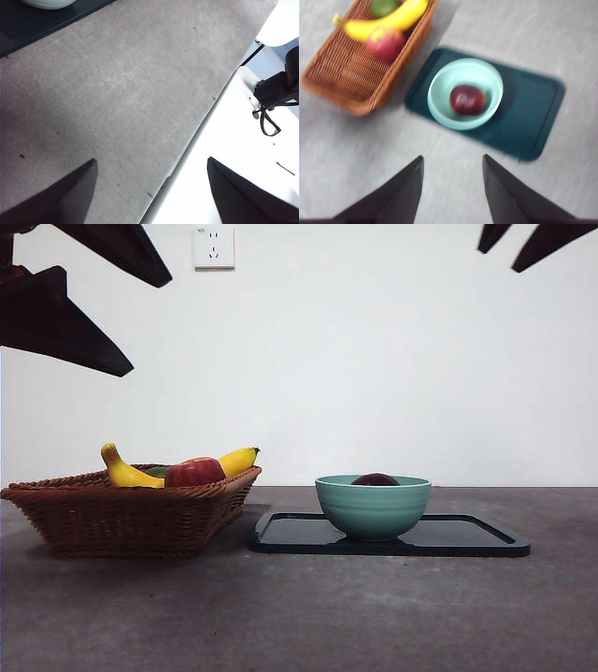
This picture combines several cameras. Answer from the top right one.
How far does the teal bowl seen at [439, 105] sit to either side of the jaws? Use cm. Approximately 2.2 cm to the left.
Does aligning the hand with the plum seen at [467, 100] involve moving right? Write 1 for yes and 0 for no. 1
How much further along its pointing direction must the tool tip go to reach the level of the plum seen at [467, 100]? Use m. 0.212 m in the pointing direction.
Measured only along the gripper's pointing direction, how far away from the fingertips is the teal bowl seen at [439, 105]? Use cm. About 23.6 cm, forward only.
